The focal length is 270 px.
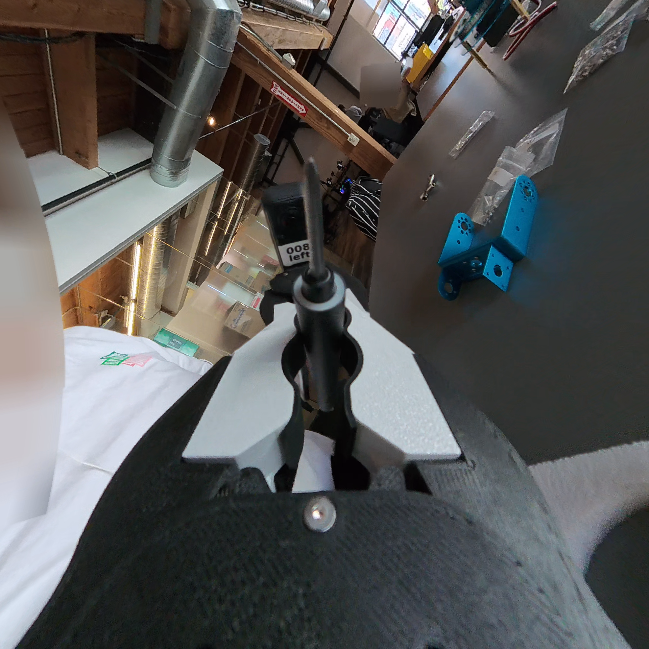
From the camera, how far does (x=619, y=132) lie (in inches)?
6.64

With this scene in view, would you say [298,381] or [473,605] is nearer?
[473,605]

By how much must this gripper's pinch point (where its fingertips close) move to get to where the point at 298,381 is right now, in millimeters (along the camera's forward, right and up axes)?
(18, -15, -49)

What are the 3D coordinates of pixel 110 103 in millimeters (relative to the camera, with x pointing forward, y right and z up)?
(2805, -2209, 2279)

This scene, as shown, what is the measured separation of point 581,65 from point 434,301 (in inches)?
8.88

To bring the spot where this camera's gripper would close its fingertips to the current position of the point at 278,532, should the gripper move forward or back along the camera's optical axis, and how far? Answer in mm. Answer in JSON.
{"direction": "back", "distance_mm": 105}

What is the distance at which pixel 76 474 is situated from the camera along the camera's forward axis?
0.207 metres

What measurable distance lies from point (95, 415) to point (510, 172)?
415 millimetres

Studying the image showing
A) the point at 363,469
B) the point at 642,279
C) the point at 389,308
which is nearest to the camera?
the point at 642,279

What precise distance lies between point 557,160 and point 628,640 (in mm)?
260

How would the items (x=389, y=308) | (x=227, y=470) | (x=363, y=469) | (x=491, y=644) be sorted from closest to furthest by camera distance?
(x=491, y=644) < (x=227, y=470) < (x=363, y=469) < (x=389, y=308)

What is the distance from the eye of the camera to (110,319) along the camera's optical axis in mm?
4112

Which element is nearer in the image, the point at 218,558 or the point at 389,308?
the point at 218,558

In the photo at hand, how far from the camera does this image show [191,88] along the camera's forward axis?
8.018 feet

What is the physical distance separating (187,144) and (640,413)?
3692 mm

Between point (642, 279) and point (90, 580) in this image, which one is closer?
point (90, 580)

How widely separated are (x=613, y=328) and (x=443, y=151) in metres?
0.417

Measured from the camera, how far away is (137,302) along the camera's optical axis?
13.479 feet

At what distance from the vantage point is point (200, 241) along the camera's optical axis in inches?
191.60

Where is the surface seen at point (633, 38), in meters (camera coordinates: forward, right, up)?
(0.197, 0.224, 0.207)

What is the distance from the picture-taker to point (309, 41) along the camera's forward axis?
4.765m

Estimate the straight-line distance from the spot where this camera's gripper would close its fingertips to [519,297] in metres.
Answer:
0.125

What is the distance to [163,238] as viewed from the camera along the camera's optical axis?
3.702 meters

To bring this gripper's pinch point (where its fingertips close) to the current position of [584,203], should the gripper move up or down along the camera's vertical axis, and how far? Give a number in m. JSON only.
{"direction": "up", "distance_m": 0.060}

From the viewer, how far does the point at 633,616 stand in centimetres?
8.0

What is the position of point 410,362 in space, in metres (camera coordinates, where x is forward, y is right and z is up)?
(0.092, 0.029, -0.013)

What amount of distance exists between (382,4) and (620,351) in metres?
7.652
